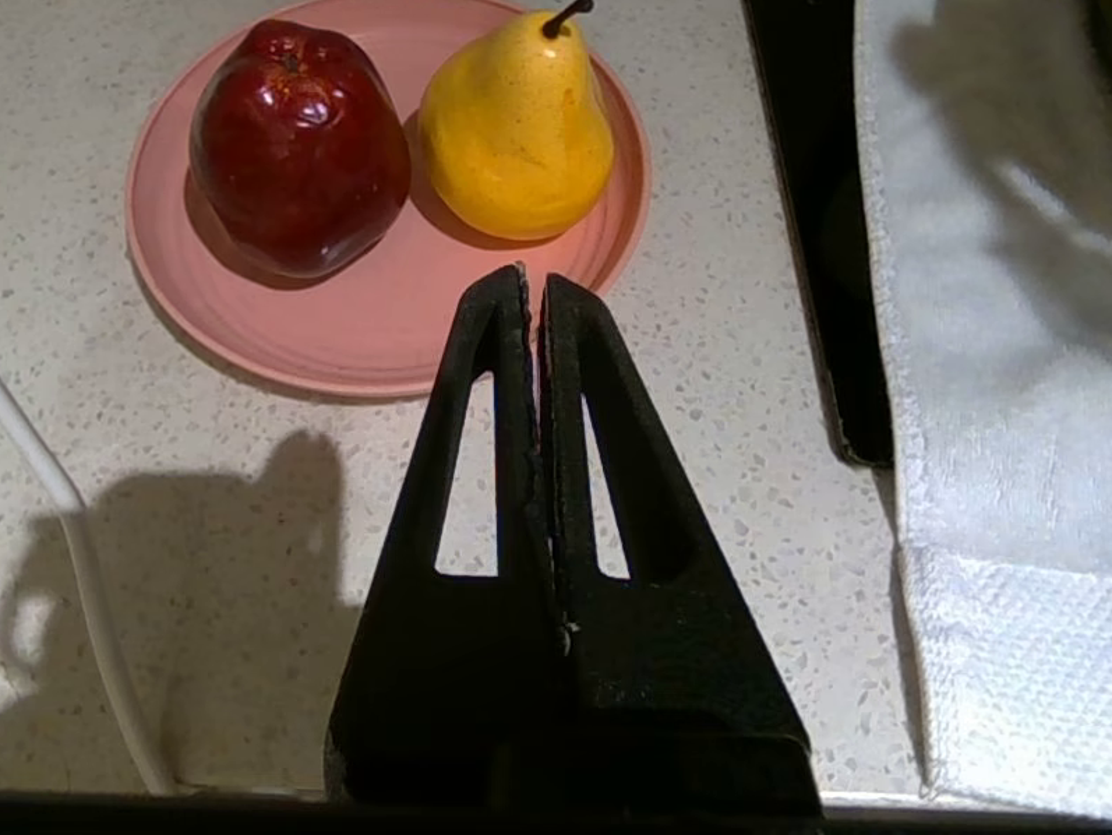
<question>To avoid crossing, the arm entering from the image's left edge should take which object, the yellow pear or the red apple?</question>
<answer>the red apple</answer>
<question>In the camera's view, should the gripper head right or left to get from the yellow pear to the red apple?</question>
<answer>left</answer>
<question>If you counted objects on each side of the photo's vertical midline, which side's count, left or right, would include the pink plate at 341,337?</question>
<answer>left</answer>
